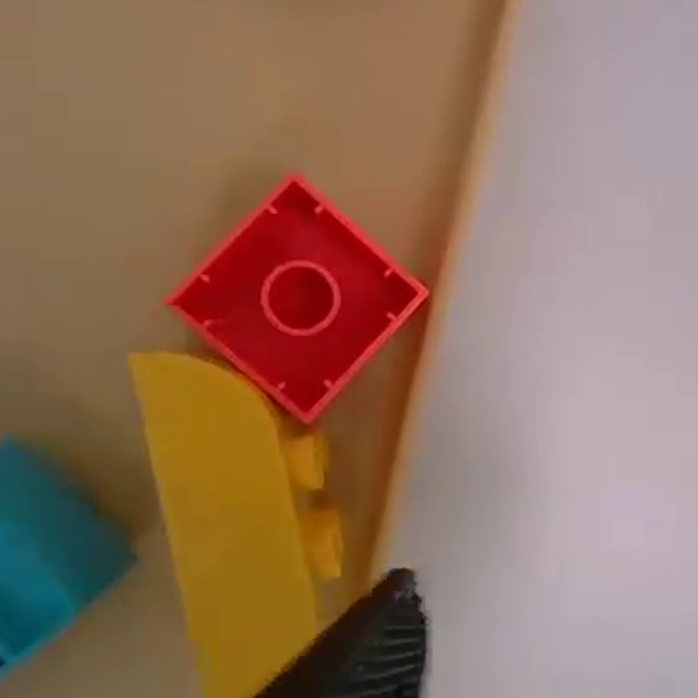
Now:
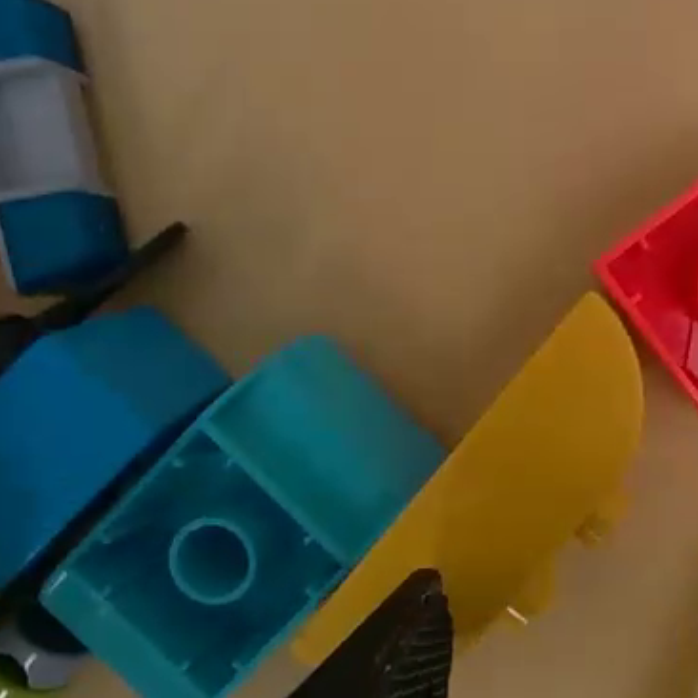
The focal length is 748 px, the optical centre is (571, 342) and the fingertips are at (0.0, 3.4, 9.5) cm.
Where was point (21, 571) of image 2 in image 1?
out of view
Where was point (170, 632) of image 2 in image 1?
out of view
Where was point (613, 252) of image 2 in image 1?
[176, 292]
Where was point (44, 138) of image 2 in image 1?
out of view
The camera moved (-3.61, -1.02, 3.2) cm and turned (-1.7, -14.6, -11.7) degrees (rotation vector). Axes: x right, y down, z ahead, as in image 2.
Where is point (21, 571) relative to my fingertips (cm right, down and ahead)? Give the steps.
Same point in image 1: out of view, so can't triangulate
Estimated depth ≈ 10.4 cm
Right of the camera ≈ -7.8 cm
Down from the camera ≈ 3.2 cm
Offset = (right, down, depth) − fingertips = (-7.8, 3.2, 10.4) − (0.0, 3.4, 9.5) = (-7.8, -0.2, 0.9) cm
If I closed now, would that point be between the fingertips? no
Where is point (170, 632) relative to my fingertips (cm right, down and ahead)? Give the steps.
Same point in image 1: out of view, so can't triangulate
Estimated depth ≈ 11.4 cm
Right of the camera = (x − centre x) × depth ÷ focal length = (170 − 571) × 11.4 ÷ 748 = -6.1 cm
Down from the camera = (y − centre y) × depth ÷ focal length = (632 − 342) × 11.4 ÷ 748 = 4.4 cm
Offset = (right, down, depth) − fingertips = (-6.1, 4.4, 11.4) − (0.0, 3.4, 9.5) = (-6.1, 1.0, 1.9) cm
If I closed now, would that point be between the fingertips? no
